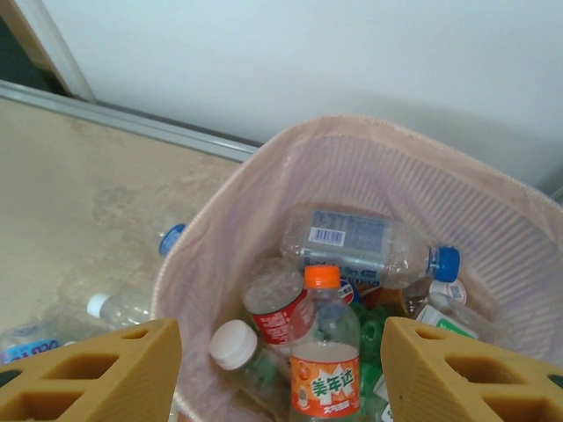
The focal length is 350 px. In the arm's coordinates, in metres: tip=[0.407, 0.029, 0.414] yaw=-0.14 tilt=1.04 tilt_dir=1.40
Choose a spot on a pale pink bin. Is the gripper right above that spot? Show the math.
Pale pink bin: pixel (529, 246)
Spot straight below the gripper: (268, 399)
Offset right in the image ≈ 0.195 m
Offset up in the image ≈ 0.096 m
Image right, in the arm's axes = (cos(yaw), sin(yaw)) = (cos(-0.14), sin(-0.14)) = (0.990, -0.140)
Image up, in the arm's axes = (-sin(yaw), cos(yaw)) = (0.140, 0.990)
Move = offset right × image right + offset up × image up = 0.195 × (0.990, -0.140) + 0.096 × (0.140, 0.990) = (0.206, 0.068) m
Target = tip + move = (0.407, 0.029) + (0.206, 0.068) = (0.613, 0.097) m
Distance to move = √(0.206² + 0.068²) = 0.217 m
Lined up (within 0.02 m)? 0.217 ≥ 0.02, so no
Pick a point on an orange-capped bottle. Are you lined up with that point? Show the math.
Orange-capped bottle: pixel (325, 351)
Spot straight below the gripper: (268, 399)
Offset right in the image ≈ 0.044 m
Offset up in the image ≈ 0.030 m
Image right, in the arm's axes = (cos(yaw), sin(yaw)) = (cos(-0.14), sin(-0.14)) = (0.990, -0.140)
Image up, in the arm's axes = (-sin(yaw), cos(yaw)) = (0.140, 0.990)
Move = offset right × image right + offset up × image up = 0.044 × (0.990, -0.140) + 0.030 × (0.140, 0.990) = (0.048, 0.024) m
Target = tip + move = (0.407, 0.029) + (0.048, 0.024) = (0.455, 0.053) m
Distance to move = √(0.048² + 0.024²) = 0.054 m
Lined up (within 0.02 m)? 0.054 ≥ 0.02, so no
